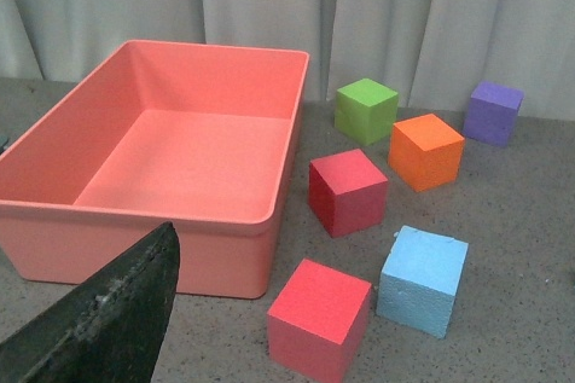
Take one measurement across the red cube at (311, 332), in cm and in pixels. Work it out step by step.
Real span ≈ 8.0 cm
Edge pixels: (295, 370), (338, 271)
Span in pixels = √((338 - 295)² + (370 - 271)²) = 108 px
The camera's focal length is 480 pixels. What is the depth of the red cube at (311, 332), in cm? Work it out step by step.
Distance = focal length × real span / span in pixels = 480 × 8.0 / 108 = 35.6 cm
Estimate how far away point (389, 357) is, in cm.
38.4
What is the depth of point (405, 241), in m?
0.413
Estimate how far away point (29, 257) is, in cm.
40.1
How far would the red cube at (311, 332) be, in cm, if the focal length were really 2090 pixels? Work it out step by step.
Distance = focal length × real span / span in pixels = 2090 × 8.0 / 108 = 154.8 cm
